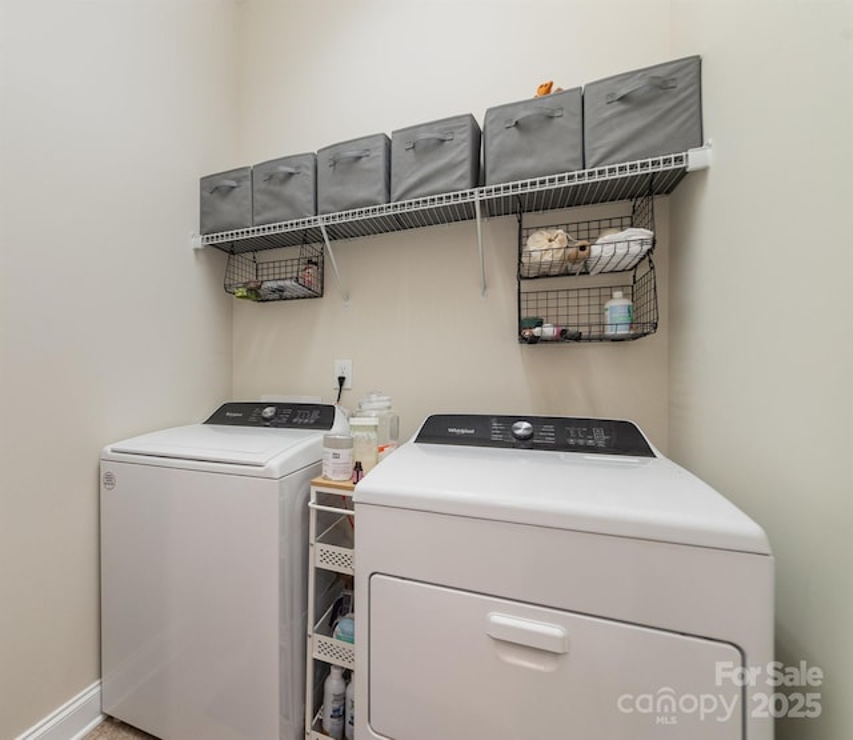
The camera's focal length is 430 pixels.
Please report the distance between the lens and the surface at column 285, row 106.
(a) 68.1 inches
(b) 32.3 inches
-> a
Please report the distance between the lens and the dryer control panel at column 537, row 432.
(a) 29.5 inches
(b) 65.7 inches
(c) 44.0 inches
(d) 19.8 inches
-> c
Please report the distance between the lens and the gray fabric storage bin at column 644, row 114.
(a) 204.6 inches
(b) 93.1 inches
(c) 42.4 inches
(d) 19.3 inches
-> c
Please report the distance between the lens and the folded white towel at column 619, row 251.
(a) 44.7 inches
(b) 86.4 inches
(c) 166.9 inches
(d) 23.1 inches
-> a
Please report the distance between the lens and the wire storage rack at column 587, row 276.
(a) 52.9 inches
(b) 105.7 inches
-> a
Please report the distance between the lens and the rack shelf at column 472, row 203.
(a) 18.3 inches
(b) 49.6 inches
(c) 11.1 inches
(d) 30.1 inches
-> b
